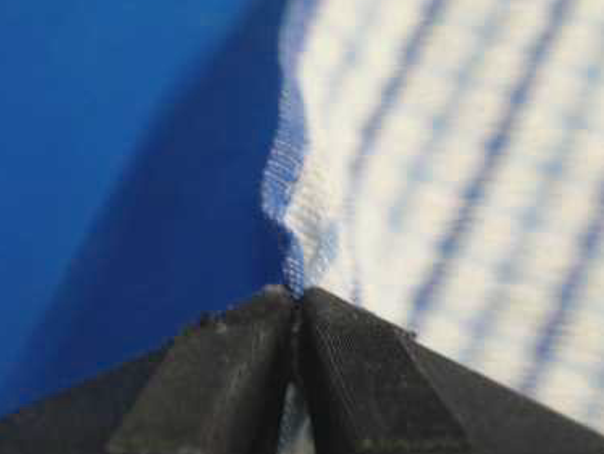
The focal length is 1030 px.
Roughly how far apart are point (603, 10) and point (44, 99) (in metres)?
0.131

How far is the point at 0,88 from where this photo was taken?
231mm

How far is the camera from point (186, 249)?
21.6 centimetres

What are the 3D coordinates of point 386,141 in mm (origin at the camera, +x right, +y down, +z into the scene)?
(19, -19, 230)

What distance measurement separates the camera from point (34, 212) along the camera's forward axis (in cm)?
21.8

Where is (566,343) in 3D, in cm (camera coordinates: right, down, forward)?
(5.4, 2.4, 21.2)

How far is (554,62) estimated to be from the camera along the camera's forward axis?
0.239 meters

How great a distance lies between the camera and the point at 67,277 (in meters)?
0.213

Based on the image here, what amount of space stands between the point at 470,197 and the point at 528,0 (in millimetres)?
54

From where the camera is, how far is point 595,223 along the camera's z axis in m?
0.223

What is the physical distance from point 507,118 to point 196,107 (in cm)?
7.0

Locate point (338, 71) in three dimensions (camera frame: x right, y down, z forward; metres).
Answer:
(0.008, -0.035, 0.235)

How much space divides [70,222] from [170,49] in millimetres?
48

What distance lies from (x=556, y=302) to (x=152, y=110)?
0.319 feet

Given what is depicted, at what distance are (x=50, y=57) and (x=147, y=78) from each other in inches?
0.90

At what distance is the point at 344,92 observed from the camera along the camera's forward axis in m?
0.233

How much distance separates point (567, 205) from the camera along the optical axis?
22.5 centimetres

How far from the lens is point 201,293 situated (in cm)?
21.2
